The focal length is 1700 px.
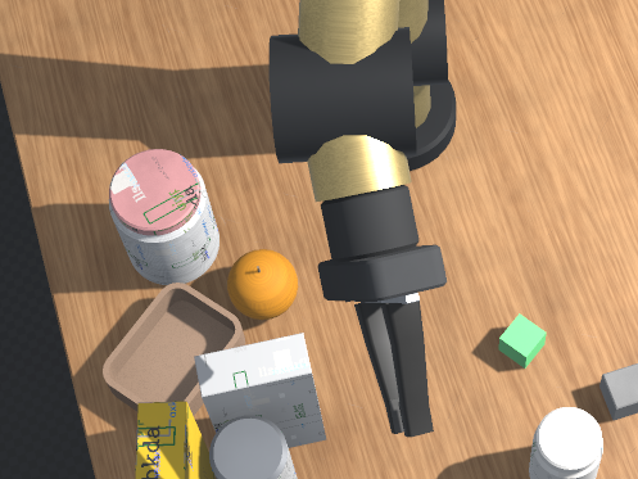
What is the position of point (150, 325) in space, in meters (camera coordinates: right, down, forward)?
(-0.157, 0.080, 1.591)

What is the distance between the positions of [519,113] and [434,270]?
549 millimetres

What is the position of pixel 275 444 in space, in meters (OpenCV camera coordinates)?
(-0.036, 0.172, 1.420)

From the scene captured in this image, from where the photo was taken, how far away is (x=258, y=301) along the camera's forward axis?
1.552 meters

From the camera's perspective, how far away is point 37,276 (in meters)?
2.622

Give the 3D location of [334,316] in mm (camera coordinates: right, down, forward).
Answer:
(15, 72, 1595)

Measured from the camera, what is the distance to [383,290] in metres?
1.143

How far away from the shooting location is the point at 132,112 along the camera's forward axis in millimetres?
1701

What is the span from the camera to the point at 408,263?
3.768 ft

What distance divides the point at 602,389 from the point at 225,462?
36.0 cm

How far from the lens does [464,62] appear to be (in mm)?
1698

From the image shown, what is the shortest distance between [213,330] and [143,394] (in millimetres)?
89

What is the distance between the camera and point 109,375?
1551 millimetres

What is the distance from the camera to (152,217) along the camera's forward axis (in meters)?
1.512

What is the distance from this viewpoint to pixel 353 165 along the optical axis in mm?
1169
